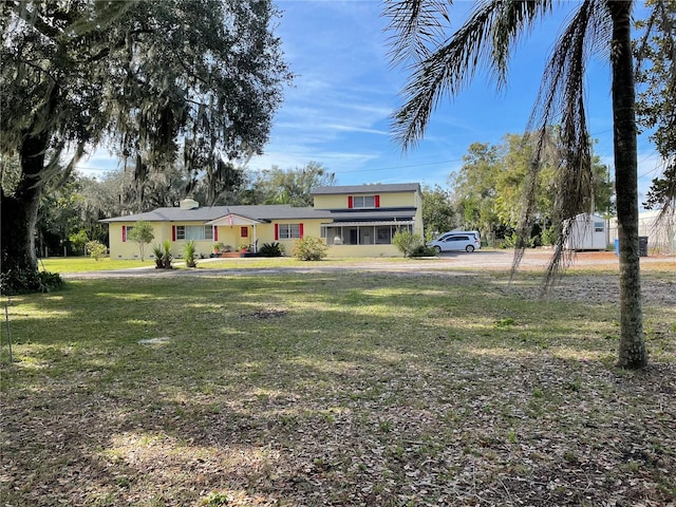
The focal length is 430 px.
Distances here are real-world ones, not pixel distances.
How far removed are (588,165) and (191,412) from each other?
419 cm

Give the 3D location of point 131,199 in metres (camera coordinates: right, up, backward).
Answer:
(-9.91, 2.61, -20.69)

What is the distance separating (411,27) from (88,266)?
908 inches

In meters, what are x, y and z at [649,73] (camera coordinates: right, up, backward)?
(3.45, 2.00, -4.79)

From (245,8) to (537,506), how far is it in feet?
31.2

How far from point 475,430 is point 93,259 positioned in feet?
105

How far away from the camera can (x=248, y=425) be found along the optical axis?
319 cm

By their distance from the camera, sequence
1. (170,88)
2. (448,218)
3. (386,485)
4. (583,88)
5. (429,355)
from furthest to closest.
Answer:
(448,218) → (170,88) → (429,355) → (583,88) → (386,485)

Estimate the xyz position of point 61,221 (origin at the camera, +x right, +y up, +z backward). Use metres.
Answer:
(-23.64, 2.76, -36.91)

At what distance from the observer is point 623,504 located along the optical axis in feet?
7.22

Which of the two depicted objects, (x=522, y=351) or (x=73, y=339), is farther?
(x=73, y=339)

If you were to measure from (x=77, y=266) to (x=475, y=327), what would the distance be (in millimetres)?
22305

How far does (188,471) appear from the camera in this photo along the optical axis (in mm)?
2562

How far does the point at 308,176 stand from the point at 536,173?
159 feet

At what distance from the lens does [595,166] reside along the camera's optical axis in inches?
169

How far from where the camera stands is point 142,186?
1209cm

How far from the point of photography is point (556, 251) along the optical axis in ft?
13.8

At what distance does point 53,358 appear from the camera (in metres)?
5.08

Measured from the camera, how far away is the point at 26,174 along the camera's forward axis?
1063cm

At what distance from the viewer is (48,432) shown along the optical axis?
10.3 feet

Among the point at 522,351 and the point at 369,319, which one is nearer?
the point at 522,351

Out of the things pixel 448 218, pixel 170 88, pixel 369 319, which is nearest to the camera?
pixel 369 319

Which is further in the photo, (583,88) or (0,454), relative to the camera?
(583,88)
